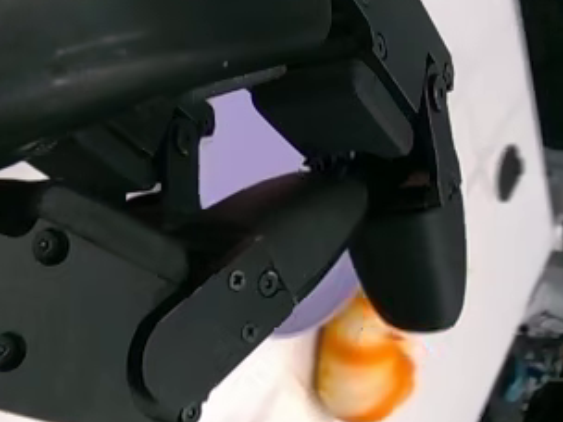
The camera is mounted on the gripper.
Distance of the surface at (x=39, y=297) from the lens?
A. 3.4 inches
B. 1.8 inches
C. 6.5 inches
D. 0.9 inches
A. 3.4 inches
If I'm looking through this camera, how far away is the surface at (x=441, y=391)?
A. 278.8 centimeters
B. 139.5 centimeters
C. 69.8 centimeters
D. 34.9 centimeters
C. 69.8 centimeters
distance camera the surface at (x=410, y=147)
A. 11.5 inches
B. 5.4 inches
B. 5.4 inches
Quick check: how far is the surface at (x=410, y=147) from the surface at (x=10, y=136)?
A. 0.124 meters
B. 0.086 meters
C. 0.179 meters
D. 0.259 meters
B. 0.086 meters
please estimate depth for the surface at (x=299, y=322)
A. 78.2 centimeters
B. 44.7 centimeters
B. 44.7 centimeters
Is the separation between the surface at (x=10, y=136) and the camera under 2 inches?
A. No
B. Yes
A. No
